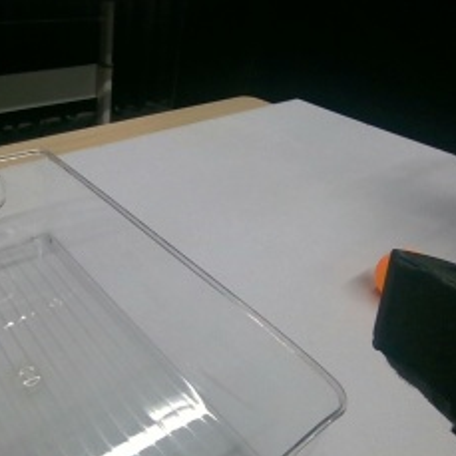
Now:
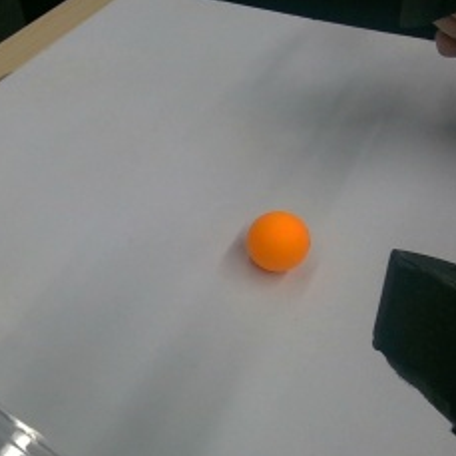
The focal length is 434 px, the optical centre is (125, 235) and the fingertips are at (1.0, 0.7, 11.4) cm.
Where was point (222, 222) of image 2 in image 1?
[349, 259]
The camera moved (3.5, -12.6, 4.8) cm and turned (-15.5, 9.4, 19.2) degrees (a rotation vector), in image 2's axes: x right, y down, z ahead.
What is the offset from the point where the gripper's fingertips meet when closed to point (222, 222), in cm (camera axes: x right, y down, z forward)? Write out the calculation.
Match in image 1: (349, 259)
Lens distortion: small
With the camera's turn undone = (349, 259) rotated by (15.5, -9.4, -19.2) degrees = (250, 82)
Parallax in y = 82 − 222 = -140 px
Pixels from centre = 82 − 235 = -153 px
Depth = (focal length × move down − pixels from centre × move ahead) ÷ parallax = (434 × (-12.6) − (-153) × 4.8) ÷ (-140) = (-5468.4 − (-734.4)) ÷ (-140) = -4734 ÷ (-140) = 33.8 cm
Right of the camera = (x − centre x) × depth ÷ focal length = (222 − 125) × 33.8 ÷ 434 = 7.6 cm
Down from the camera = (y − centre y) × depth ÷ focal length = (222 − 235) × 33.8 ÷ 434 = -1.0 cm
From the fingertips = (right, down, depth) − fingertips = (7.6, -1.0, 33.8) − (1.0, 0.7, 11.4) = (6.6, -1.7, 22.4) cm
Between the fingers? no
